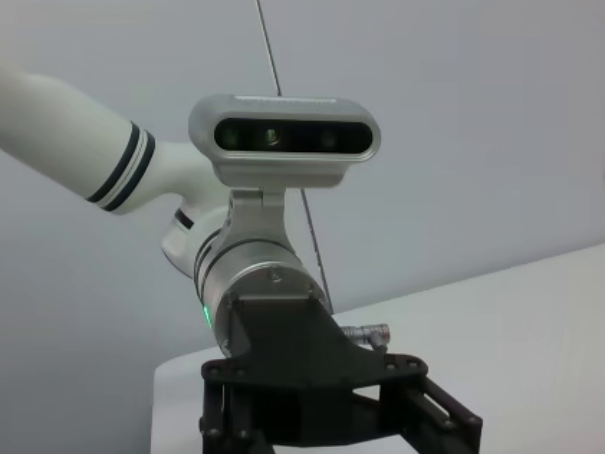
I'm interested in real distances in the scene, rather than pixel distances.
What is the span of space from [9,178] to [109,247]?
0.387 feet

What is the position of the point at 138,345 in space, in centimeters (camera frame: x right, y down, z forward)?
(-16.6, 12.0, 87.8)

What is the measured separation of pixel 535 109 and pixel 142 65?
39.7 centimetres

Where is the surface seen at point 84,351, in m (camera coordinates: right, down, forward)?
(-0.220, 0.125, 0.872)

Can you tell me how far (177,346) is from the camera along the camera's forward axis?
0.884m

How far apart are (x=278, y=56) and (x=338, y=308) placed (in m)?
0.263

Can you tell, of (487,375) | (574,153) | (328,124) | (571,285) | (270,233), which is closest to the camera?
(328,124)

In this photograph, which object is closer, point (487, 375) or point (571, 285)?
point (487, 375)

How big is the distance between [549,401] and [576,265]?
306 mm

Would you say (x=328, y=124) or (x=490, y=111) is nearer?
(x=328, y=124)

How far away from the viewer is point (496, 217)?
35.78 inches

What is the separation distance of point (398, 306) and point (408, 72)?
9.18 inches

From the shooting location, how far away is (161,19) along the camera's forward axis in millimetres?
827

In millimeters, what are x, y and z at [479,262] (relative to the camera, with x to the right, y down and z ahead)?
(182, 36, 913)

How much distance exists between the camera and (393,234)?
896 mm

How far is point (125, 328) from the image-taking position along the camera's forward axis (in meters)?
0.874

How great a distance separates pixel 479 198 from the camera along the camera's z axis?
0.903 metres

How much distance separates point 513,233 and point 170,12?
16.30 inches

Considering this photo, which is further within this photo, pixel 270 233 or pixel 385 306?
pixel 385 306

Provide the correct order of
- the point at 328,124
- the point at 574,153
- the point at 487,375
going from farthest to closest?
the point at 574,153 → the point at 487,375 → the point at 328,124

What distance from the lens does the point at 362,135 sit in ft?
1.511

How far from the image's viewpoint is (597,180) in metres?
0.916

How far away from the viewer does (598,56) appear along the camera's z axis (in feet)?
2.944
